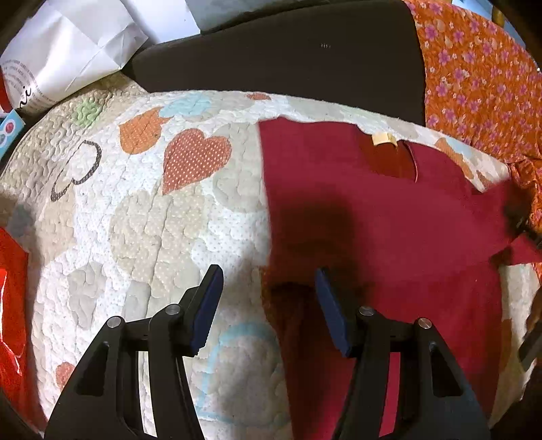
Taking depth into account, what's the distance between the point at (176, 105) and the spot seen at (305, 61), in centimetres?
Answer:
Close to 23.1 cm.
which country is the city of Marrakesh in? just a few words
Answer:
Morocco
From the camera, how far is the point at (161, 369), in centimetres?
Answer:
Depth: 4.7 cm.
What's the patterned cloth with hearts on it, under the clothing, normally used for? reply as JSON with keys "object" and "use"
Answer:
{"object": "patterned cloth with hearts", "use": "covering furniture such as a bed or sofa"}
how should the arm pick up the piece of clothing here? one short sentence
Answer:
Pinch a fold of the fabric gently and lift slowly so it doesn't snag or drag the cloth underneath.
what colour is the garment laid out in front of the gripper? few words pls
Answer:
Dark red / maroon
